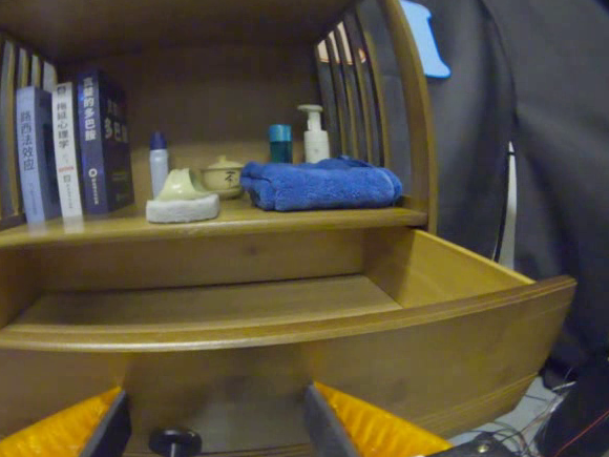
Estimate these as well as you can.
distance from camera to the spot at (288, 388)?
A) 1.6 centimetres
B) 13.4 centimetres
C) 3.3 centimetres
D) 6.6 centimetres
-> B
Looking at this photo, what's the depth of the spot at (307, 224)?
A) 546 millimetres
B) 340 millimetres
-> B
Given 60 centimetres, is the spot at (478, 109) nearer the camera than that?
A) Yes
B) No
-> B
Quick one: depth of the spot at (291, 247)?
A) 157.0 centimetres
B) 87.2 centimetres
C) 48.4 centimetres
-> C
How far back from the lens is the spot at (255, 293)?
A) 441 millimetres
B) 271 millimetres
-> A
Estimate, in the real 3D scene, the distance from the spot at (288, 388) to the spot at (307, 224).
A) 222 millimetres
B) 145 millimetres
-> A
